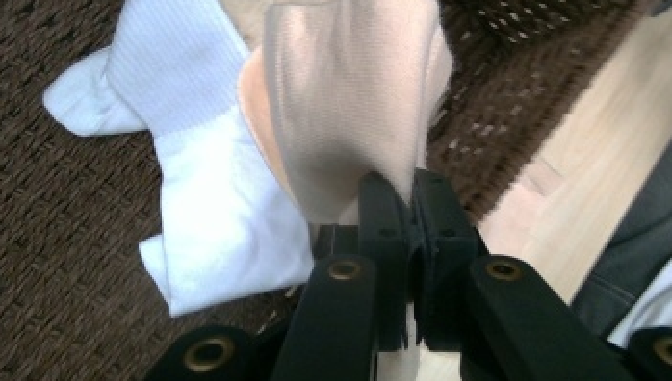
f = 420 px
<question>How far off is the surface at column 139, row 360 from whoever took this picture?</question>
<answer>24.3 cm</answer>
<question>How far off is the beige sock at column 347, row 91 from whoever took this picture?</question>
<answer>11.5 cm</answer>
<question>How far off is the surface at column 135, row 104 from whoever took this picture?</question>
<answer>22.3 cm</answer>
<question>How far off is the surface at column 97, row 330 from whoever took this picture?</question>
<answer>23.7 cm</answer>
